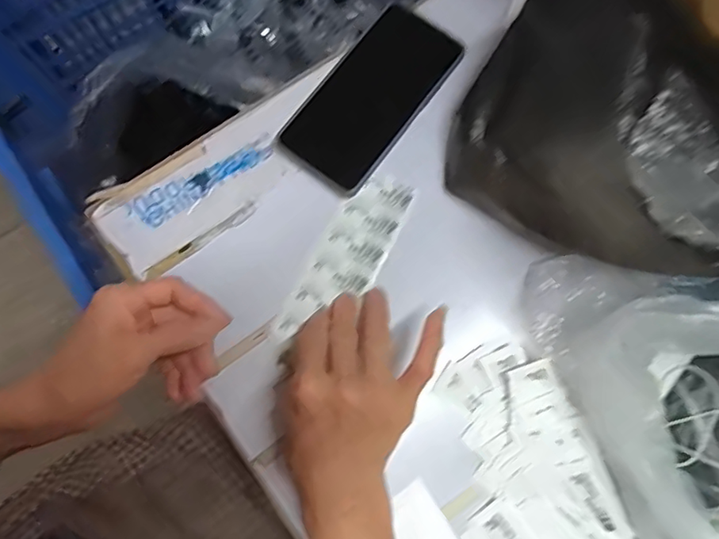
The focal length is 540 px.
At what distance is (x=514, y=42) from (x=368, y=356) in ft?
0.77

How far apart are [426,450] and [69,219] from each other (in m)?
0.67

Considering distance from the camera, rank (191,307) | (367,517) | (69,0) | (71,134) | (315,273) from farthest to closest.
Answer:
(69,0)
(71,134)
(315,273)
(191,307)
(367,517)

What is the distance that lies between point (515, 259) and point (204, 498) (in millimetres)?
302

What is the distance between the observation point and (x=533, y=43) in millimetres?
351

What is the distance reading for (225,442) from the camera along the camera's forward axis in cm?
43.5

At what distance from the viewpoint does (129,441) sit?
1.481ft

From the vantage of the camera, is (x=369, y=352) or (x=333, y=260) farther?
(x=333, y=260)

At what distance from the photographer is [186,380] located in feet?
1.19

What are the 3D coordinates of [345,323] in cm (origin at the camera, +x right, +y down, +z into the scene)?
(-1.0, 3.7, 37.9)

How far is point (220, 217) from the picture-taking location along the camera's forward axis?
417 millimetres

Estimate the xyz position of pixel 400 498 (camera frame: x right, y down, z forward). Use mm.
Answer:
(29, 163, 391)

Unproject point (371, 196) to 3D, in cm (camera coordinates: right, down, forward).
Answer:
(0.9, -5.8, 42.7)

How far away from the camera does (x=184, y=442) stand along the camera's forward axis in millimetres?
442

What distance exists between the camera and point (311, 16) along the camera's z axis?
1073mm

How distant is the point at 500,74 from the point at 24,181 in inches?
28.71

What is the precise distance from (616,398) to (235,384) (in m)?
0.26

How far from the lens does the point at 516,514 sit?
0.38 m

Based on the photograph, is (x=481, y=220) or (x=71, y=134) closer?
(x=481, y=220)

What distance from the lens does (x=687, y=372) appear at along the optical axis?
38.8cm

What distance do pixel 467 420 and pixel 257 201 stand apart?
0.747 ft

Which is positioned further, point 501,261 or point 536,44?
point 501,261

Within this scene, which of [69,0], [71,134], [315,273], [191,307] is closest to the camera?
[191,307]
